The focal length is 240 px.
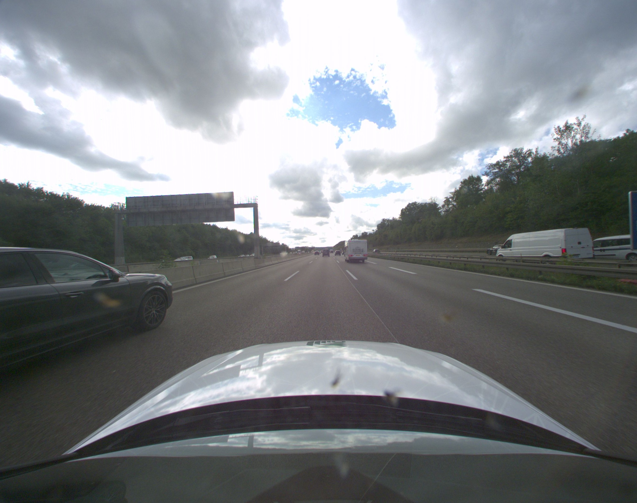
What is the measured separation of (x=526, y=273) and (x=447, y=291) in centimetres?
603

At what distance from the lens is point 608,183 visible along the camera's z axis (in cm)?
2557

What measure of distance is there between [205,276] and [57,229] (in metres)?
51.7

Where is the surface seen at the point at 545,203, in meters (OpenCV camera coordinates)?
(27.85, -5.73, 29.88)

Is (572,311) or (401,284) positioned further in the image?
(401,284)

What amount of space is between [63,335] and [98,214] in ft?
259

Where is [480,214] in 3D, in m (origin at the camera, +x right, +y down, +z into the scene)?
(30.34, -6.78, 46.04)

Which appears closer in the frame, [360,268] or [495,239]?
[360,268]

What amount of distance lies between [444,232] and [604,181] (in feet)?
109

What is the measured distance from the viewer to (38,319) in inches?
117

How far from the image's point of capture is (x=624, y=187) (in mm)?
24629

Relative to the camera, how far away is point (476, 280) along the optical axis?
428 inches

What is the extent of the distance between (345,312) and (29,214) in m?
62.9

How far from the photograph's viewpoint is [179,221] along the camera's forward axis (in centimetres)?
3241

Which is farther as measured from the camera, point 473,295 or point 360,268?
point 360,268

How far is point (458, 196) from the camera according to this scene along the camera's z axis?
67948 mm

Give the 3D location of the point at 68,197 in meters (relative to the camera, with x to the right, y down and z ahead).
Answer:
(-58.86, -12.06, 55.09)

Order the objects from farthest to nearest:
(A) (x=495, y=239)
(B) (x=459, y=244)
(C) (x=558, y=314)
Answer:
(B) (x=459, y=244)
(A) (x=495, y=239)
(C) (x=558, y=314)

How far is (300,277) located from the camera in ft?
44.7

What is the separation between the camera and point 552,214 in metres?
31.1

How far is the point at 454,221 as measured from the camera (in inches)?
2151

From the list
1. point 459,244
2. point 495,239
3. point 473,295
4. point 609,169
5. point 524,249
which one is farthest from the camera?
point 459,244

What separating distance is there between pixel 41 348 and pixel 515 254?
25.9 meters
